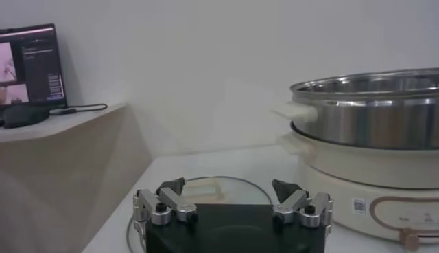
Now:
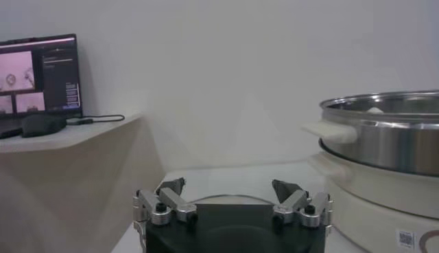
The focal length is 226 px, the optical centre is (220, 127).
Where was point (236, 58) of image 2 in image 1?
[216, 45]
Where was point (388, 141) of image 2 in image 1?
[348, 119]
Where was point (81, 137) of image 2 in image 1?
[64, 126]
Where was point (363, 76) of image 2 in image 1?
[339, 60]
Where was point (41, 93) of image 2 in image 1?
[24, 85]
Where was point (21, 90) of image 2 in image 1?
[3, 82]
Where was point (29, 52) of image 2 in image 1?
[8, 43]
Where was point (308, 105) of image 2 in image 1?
[287, 89]
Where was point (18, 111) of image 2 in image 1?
[2, 103]
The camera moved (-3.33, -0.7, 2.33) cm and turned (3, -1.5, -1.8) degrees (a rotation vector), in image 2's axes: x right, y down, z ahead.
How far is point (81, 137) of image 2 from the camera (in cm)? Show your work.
In image 1: (64, 126)
Lens distortion: small
With the camera's turn undone = (64, 126) rotated by (-3, 1.5, 1.8) degrees = (72, 133)
Shift in x = 72 − 81 = -9 px, too small to triangulate
Estimated depth ≈ 44.4 cm
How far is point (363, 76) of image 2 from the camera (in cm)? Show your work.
In image 1: (339, 60)
Lens distortion: small
With the camera's turn undone = (339, 60) rotated by (-3, 1.5, 1.8) degrees = (347, 76)
Shift in x = 347 − 363 = -16 px
Pixels from centre = 347 − 220 = 127 px
Depth = (focal length × move right − pixels from centre × move ahead) / shift = (226 × (-3.33) − 127 × 2.33) / (-16) = (-752.58 − 295.91) / (-16) = -1048.49 / (-16) = 65.5 cm
